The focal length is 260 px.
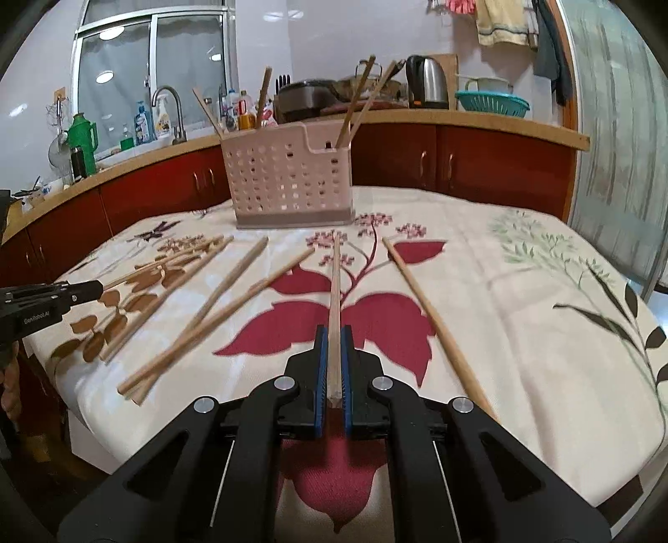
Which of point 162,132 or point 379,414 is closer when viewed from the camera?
point 379,414

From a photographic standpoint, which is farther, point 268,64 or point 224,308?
point 268,64

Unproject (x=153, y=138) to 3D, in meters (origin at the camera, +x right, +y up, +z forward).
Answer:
(-1.010, 0.724, 1.028)

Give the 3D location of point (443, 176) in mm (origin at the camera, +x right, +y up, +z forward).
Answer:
(300, 254, 632)

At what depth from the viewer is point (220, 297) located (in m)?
0.224

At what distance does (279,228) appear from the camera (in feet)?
1.200

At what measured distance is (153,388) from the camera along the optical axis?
0.436ft

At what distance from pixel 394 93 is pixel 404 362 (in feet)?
3.675

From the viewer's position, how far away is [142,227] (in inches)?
19.53

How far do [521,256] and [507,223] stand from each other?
11.4 centimetres

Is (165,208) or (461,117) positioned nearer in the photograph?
(461,117)

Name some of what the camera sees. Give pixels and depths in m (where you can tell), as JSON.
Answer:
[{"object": "kettle", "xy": [425, 82], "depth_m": 0.645}, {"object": "green flask", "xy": [84, 141]}, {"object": "red cabinet counter", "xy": [479, 166], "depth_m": 0.550}, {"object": "basket", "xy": [289, 179], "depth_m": 0.328}, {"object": "curtain", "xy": [617, 125]}, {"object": "teal colander", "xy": [493, 102], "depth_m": 0.616}]

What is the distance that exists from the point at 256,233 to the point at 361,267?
0.183 m

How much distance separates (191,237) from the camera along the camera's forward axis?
0.381m

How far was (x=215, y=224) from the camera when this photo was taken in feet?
1.373

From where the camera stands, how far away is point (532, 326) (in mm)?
155

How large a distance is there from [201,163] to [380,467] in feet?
3.320

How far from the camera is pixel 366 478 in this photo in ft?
0.293
